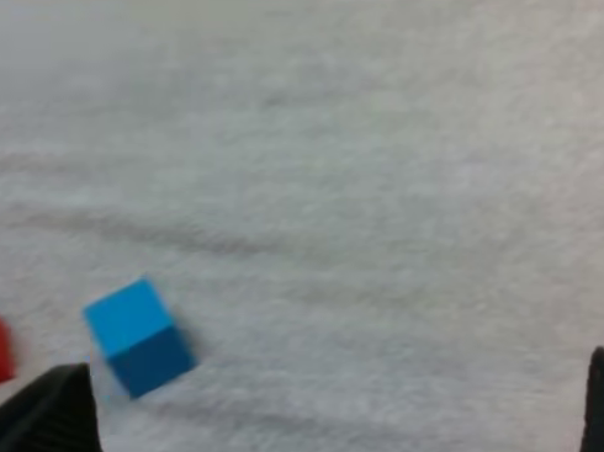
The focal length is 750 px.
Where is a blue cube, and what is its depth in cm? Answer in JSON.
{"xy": [146, 351], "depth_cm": 38.2}
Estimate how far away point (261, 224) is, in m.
0.468
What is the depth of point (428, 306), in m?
0.408
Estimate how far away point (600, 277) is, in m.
0.404
